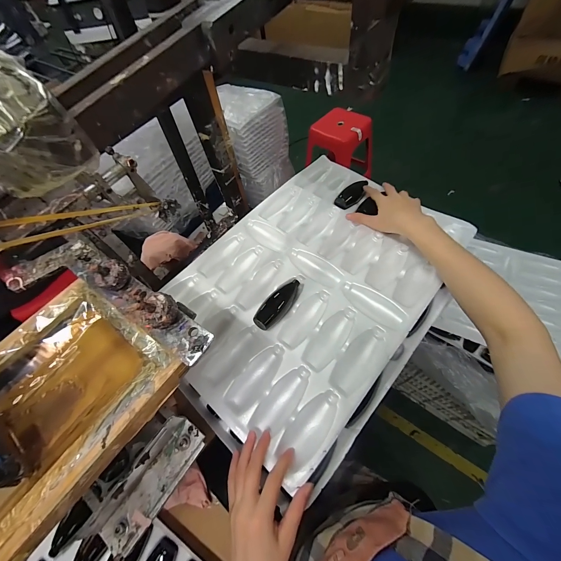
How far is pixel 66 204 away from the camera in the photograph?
0.310 metres

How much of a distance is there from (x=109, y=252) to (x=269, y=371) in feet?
1.036

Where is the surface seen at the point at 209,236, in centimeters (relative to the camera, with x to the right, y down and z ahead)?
(-17.4, -10.7, 64.7)

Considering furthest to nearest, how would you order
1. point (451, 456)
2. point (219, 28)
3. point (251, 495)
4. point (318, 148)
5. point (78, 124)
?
point (318, 148), point (451, 456), point (251, 495), point (219, 28), point (78, 124)

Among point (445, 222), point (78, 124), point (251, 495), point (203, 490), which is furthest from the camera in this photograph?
point (445, 222)

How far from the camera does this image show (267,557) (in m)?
0.273

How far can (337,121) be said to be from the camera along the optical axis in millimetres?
1589

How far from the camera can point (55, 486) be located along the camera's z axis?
187 mm

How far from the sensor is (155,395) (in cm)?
21.4

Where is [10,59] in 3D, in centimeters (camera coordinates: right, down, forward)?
(-16.0, -13.1, 15.6)

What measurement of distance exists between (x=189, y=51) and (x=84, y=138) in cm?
11.8

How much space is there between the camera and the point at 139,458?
0.990 feet

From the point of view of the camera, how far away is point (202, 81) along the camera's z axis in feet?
1.430

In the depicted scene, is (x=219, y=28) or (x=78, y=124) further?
(x=219, y=28)

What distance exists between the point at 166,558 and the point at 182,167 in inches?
25.92

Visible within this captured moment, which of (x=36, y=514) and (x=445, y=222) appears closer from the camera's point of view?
(x=36, y=514)

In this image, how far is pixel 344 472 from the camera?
53.2 centimetres

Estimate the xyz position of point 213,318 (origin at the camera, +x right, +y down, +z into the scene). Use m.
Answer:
(-0.115, 0.065, 0.449)

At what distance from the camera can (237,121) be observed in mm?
1409

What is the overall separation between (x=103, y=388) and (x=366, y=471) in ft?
1.801

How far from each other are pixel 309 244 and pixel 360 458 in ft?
2.782

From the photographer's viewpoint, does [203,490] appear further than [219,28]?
Yes

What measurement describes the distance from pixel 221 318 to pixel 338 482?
40.9 centimetres
